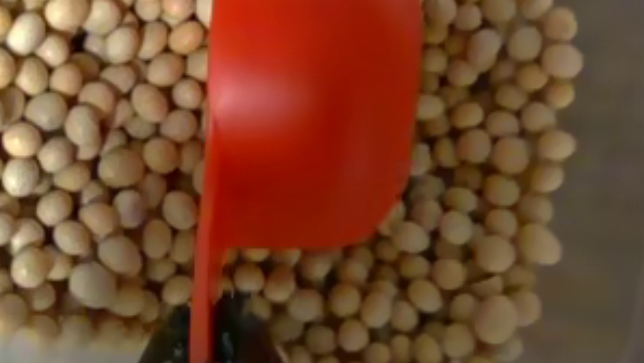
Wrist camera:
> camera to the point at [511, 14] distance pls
~14.6 centimeters
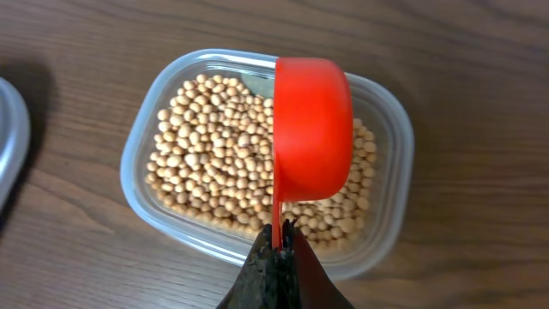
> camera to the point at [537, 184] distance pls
~20.8 centimeters
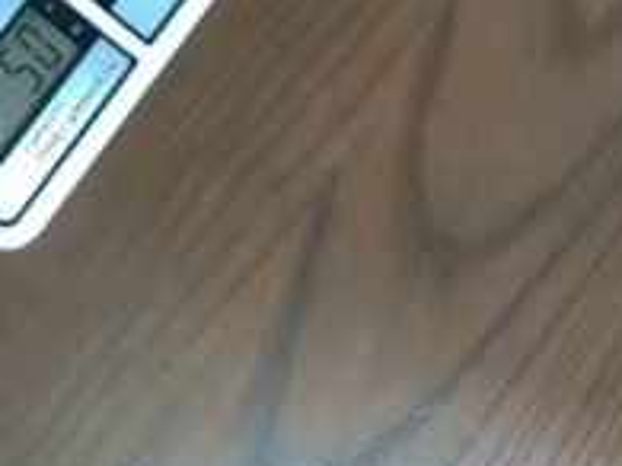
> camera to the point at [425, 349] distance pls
~35.0 centimeters
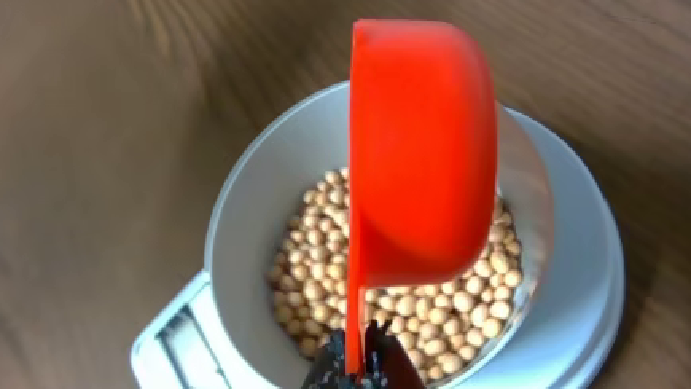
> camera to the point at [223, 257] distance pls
~19.1 centimeters
